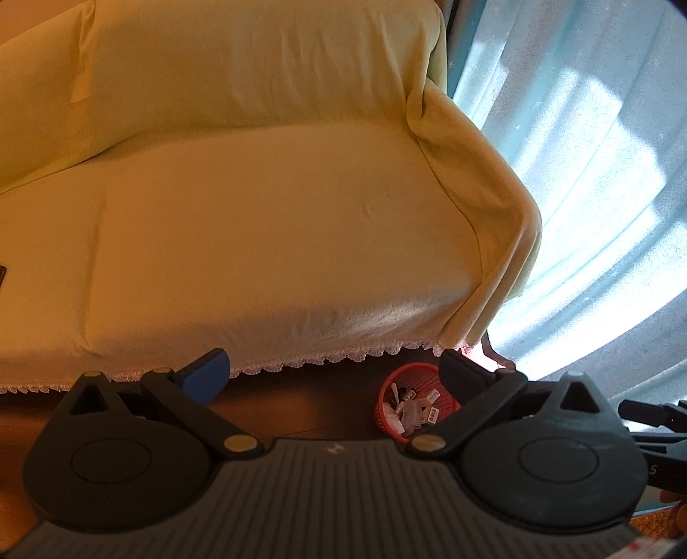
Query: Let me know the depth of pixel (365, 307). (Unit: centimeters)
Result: 61.5
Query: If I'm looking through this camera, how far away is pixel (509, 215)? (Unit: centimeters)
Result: 61.6
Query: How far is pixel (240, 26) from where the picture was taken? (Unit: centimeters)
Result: 55.3
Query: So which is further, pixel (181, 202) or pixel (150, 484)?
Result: pixel (181, 202)
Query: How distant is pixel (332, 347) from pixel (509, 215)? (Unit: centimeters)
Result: 49.1
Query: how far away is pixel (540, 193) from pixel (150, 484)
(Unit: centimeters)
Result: 96.8
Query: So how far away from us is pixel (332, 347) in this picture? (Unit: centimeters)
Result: 71.9
